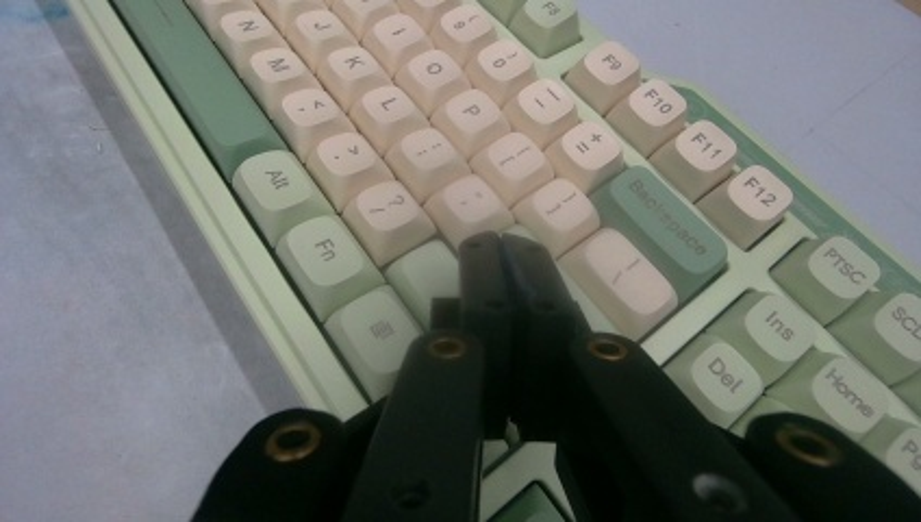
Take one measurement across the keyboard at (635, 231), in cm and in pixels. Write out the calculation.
Real size ≈ 20.3 cm
Opposite edges: (165, 171), (906, 266)
Size in pixels = √((906 − 165)² + (266 − 171)²) = 747 px
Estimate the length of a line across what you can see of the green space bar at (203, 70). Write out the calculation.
Real size ≈ 1.7 cm
Opposite edges: (172, 92), (223, 58)
Size in pixels = √((223 − 172)² + (92 − 58)²) = 61 px
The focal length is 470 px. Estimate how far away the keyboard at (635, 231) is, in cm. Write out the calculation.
Depth = focal length × real size ÷ size in pixels = 470 × 20.3 ÷ 747 = 12.8 cm
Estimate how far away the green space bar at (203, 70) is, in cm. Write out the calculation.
Depth = focal length × real size ÷ size in pixels = 470 × 1.7 ÷ 61 = 13.1 cm
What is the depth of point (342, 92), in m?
0.134
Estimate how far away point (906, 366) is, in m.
0.111
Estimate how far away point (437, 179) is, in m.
0.122
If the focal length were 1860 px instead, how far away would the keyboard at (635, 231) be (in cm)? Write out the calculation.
Depth = focal length × real size ÷ size in pixels = 1860 × 20.3 ÷ 747 = 50.5 cm
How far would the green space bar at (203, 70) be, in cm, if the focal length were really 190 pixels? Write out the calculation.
Depth = focal length × real size ÷ size in pixels = 190 × 1.7 ÷ 61 = 5.3 cm
